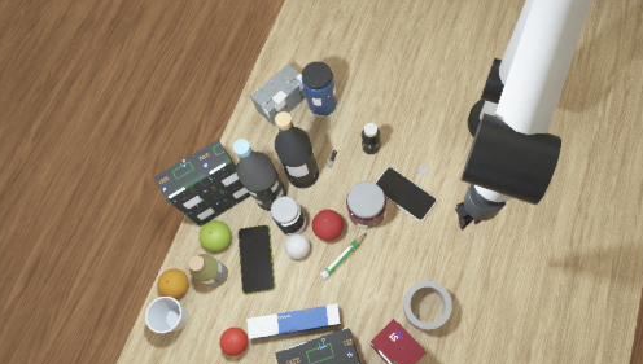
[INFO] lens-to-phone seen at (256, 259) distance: 123.2 cm
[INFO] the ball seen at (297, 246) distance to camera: 118.3 cm
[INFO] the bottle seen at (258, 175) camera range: 108.2 cm
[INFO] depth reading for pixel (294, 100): 133.1 cm
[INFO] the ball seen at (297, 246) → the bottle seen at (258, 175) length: 20.0 cm
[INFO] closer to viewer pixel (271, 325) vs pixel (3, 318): pixel (271, 325)
